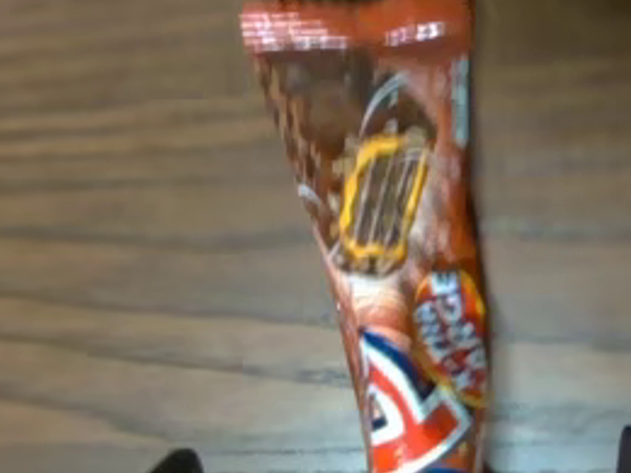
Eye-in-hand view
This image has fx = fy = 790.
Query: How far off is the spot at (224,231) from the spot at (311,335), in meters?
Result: Approx. 0.034 m.
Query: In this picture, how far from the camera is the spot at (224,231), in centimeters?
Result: Approx. 20.3 cm.
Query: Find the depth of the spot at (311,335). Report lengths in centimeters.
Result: Approx. 20.0 cm.
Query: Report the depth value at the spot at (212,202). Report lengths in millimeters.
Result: Approx. 203 mm.
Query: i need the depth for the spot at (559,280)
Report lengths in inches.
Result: Approx. 7.0 in.
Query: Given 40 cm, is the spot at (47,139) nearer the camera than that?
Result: Yes.
